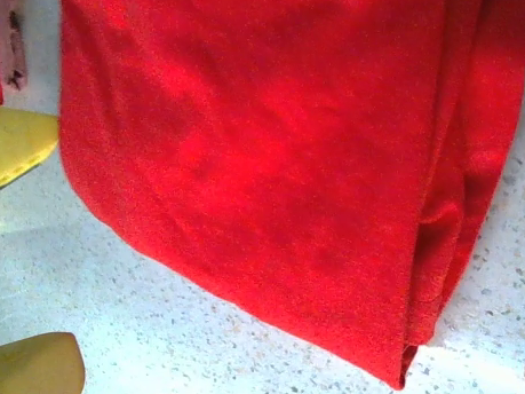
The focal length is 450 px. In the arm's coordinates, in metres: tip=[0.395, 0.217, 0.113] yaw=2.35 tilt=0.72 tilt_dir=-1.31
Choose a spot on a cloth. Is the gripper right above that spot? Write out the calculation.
Cloth: pixel (293, 84)
Going straight down, the gripper lands at: (437, 266)
Error right in the image ≈ -0.048 m
Error up in the image ≈ 0.063 m
Image right, in the arm's axes = (cos(yaw), sin(yaw)) = (cos(2.35), sin(2.35)) = (-0.703, 0.711)
Image up, in the arm's axes = (-sin(yaw), cos(yaw)) = (-0.711, -0.703)
Move = error right * image right + error up * image up = -0.048 * (-0.703, 0.711) + 0.063 * (-0.711, -0.703) = (-0.011, -0.078) m
Goal = tip + move = (0.395, 0.217) + (-0.011, -0.078) = (0.384, 0.139) m
Length of the move = sqrt((-0.011)^2 + (-0.078)^2) = 0.079 m
Lined up (within 0.02 m)? 0.079 >= 0.02, so no
